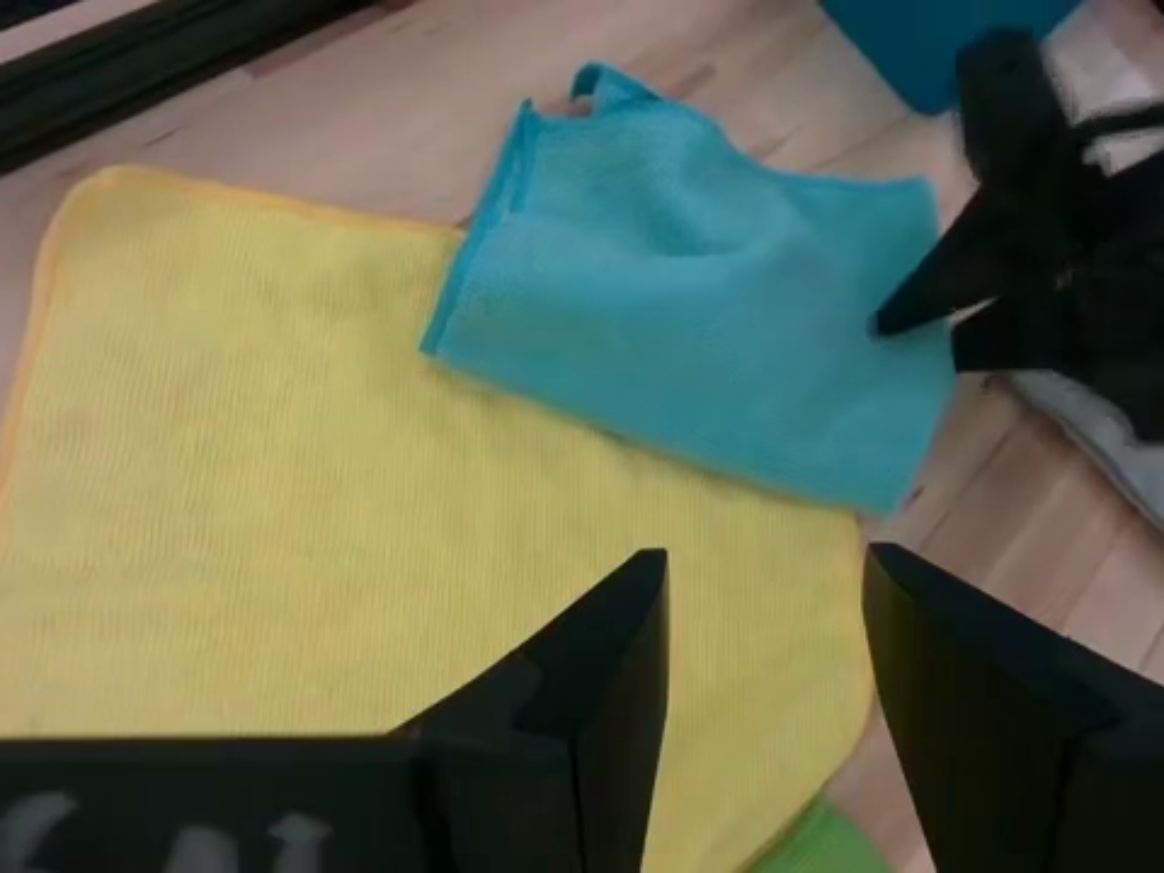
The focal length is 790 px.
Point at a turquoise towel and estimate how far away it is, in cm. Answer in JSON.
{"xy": [675, 275], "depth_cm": 29.6}
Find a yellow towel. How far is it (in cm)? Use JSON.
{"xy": [292, 522], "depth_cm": 26.2}
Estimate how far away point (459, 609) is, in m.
0.274
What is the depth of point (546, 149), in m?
0.310
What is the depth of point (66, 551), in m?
0.238
